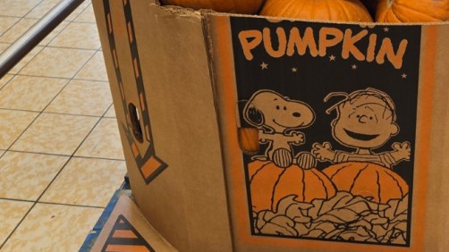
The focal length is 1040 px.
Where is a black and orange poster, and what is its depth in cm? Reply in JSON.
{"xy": [327, 129], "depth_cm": 194.6}
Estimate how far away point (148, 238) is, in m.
2.228
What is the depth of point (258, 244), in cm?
211.6
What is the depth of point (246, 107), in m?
1.945
